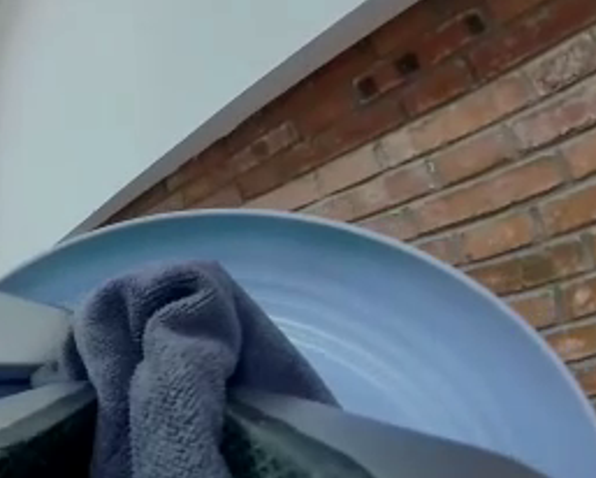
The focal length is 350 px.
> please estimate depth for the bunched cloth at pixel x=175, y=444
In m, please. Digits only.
0.076
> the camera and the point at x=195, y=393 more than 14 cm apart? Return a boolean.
false
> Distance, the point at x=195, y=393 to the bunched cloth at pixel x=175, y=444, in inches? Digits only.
0.5
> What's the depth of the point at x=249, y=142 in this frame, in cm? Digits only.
76.4
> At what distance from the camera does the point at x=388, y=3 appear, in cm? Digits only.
47.8
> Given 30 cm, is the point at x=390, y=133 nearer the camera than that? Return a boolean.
false
